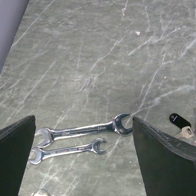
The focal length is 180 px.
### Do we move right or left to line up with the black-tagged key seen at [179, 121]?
right

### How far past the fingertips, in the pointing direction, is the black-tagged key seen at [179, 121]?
12.4 cm

